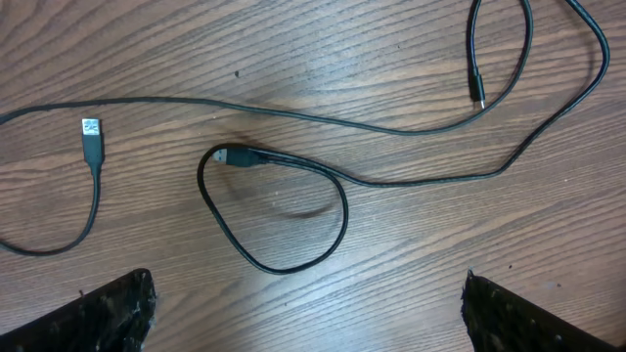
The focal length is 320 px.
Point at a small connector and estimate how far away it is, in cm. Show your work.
Location: (92, 136)
Opposite edges: (91, 118), (94, 173)
Size in pixels = √((94 - 91)² + (173 - 118)²) = 55 px
Physical size ≈ 4.8 cm
Distance from the camera = focal length · physical size / size in pixels = 320 · 4.8 / 55 = 27.9 cm
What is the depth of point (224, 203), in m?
0.30
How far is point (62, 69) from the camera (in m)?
0.26
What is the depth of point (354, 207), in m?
0.31
